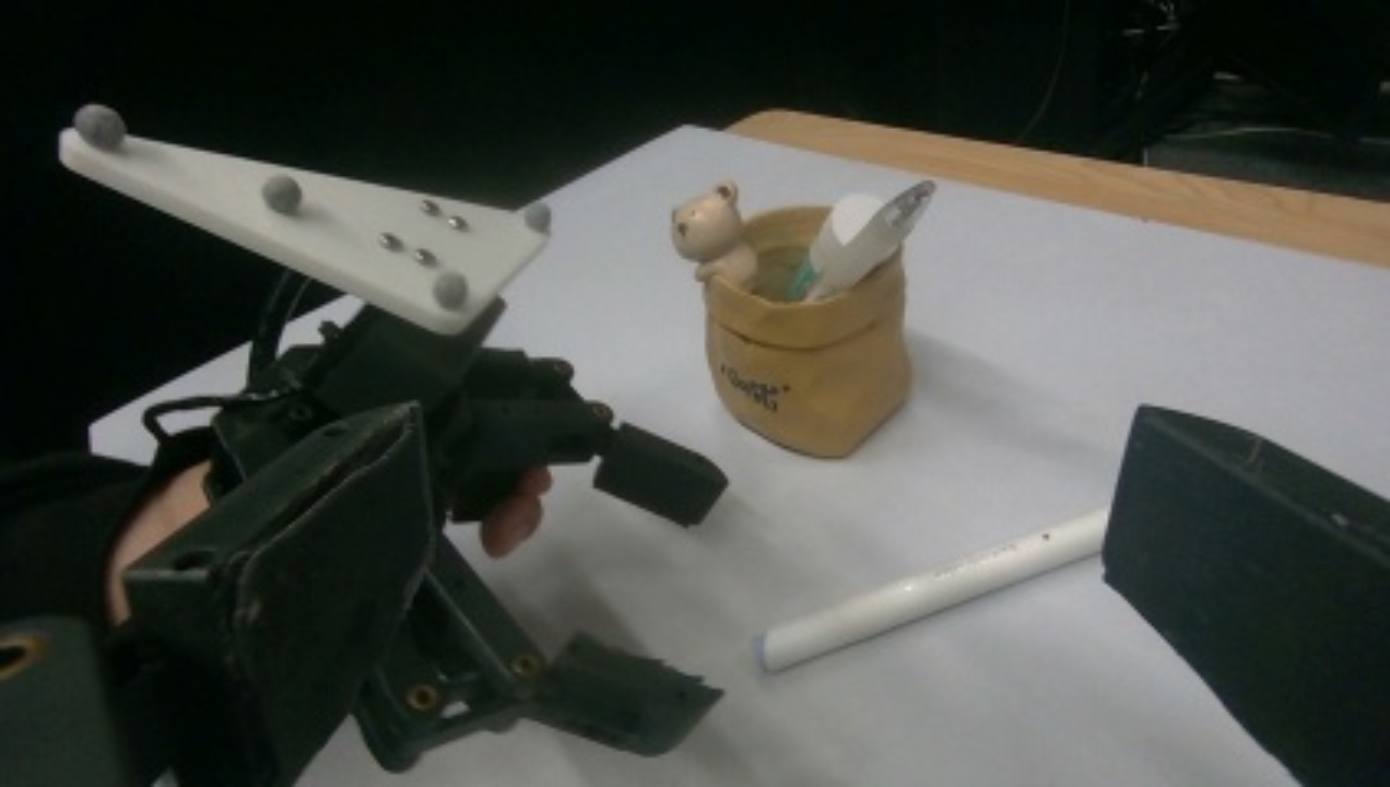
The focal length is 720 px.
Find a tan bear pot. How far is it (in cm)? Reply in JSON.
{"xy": [808, 359], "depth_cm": 25.6}
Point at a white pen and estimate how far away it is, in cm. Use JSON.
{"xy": [1070, 542], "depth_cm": 22.3}
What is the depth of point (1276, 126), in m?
1.598
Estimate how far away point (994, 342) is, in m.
0.322
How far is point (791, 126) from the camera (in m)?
0.635
